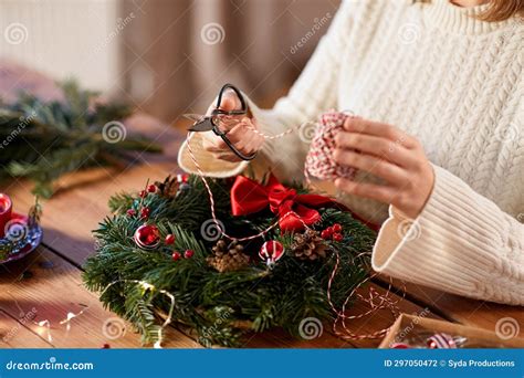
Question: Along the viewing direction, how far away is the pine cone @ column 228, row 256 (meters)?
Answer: 1.184 m

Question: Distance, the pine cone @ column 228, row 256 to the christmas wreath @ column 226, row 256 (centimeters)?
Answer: 0.3 cm

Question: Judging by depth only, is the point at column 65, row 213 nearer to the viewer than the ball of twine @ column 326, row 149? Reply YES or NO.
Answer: NO

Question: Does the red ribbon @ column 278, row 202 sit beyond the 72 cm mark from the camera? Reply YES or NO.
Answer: YES

